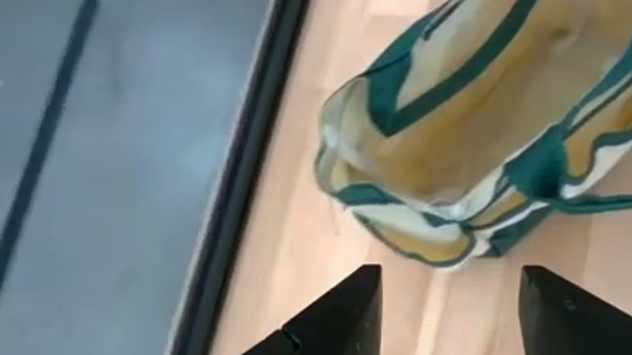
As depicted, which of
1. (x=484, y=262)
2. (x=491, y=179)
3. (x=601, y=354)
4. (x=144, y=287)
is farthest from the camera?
(x=144, y=287)

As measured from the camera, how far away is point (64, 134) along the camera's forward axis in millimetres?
1718

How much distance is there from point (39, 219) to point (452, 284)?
159.2 cm

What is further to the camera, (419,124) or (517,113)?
(517,113)

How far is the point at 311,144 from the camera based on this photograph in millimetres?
405

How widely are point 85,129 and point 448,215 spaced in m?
1.648

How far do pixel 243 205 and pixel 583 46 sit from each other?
10.50 inches

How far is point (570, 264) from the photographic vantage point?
0.312 m

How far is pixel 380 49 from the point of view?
1.324ft

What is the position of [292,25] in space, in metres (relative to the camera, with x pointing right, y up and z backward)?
(-0.017, 0.120, -0.430)

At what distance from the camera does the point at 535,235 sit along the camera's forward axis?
32.4 cm

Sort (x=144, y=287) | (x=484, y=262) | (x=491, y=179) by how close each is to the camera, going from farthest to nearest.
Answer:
(x=144, y=287) → (x=484, y=262) → (x=491, y=179)

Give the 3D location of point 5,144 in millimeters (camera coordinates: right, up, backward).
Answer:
(-946, 100, -1799)

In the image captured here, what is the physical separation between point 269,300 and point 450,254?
6.78 inches

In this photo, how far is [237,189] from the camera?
0.405 meters

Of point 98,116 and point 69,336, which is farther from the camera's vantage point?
point 98,116

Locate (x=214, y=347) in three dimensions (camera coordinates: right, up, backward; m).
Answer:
(-0.072, -0.123, -0.391)

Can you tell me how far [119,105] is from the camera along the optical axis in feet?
5.467

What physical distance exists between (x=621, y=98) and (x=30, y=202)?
177.1 cm

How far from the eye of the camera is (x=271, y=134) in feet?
1.379

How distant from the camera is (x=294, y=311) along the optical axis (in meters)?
0.376

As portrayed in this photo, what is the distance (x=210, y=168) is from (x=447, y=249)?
4.192 feet
